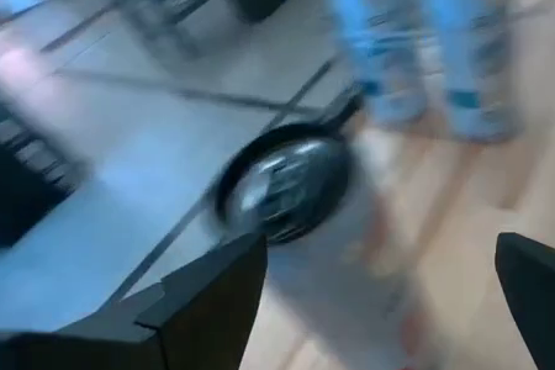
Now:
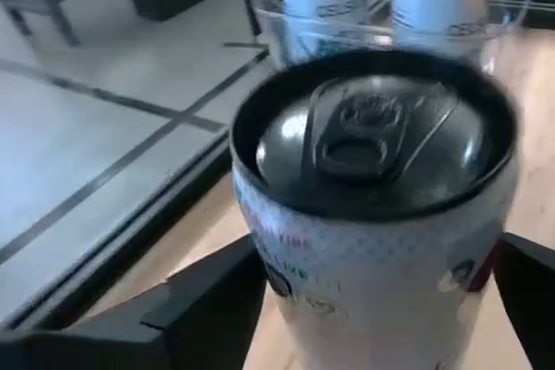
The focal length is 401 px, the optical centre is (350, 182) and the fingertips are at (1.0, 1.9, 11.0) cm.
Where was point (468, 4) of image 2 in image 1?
out of view
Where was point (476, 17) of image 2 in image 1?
[496, 7]
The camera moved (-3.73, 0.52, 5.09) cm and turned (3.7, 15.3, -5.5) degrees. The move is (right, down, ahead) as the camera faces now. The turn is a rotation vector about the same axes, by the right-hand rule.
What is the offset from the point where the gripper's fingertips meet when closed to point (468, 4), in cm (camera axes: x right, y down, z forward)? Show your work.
In image 1: out of view, so can't triangulate
Depth ≈ 21.3 cm
Right of the camera = (x - centre x) * depth / focal length = (468 - 350) * 21.3 / 401 = 6.3 cm
Down from the camera = (y - centre y) * depth / focal length = (4 - 182) * 21.3 / 401 = -9.5 cm
From the fingertips = (right, down, depth) - fingertips = (6.3, -9.5, 21.3) - (1.0, 1.9, 11.0) = (5.3, -11.4, 10.3) cm
Is that point where the fingertips would close? no
